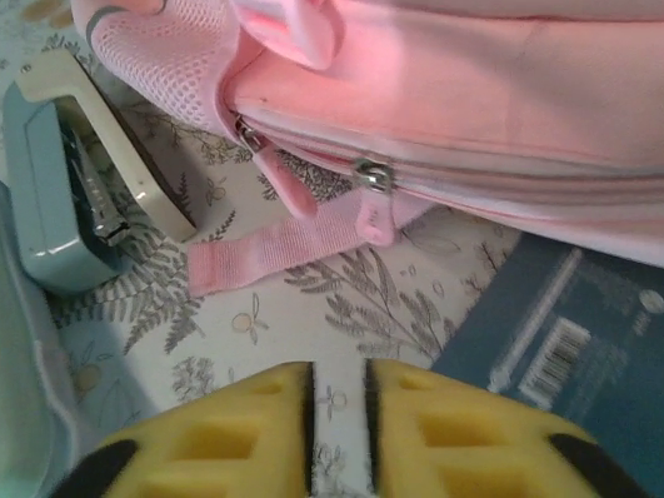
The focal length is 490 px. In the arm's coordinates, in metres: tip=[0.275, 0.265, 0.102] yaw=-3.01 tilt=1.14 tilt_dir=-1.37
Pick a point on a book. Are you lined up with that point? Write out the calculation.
Book: at (594, 335)
Spot straight below the gripper: (384, 473)
Gap right in the picture ≈ 0.074 m
Gap up in the picture ≈ 0.034 m
Picture right, in the arm's axes = (cos(yaw), sin(yaw)) = (cos(-3.01), sin(-3.01)) = (-0.991, -0.131)
Picture up, in the arm's axes = (-sin(yaw), cos(yaw)) = (0.131, -0.991)
Move = gap right × picture right + gap up × picture up = 0.074 × (-0.991, -0.131) + 0.034 × (0.131, -0.991) = (-0.069, -0.043) m
Target = tip + move = (0.275, 0.265) + (-0.069, -0.043) = (0.206, 0.222) m
Length of the move = √((-0.069)² + (-0.043)²) = 0.081 m
Lined up (within 0.02 m)? 0.081 ≥ 0.02, so no
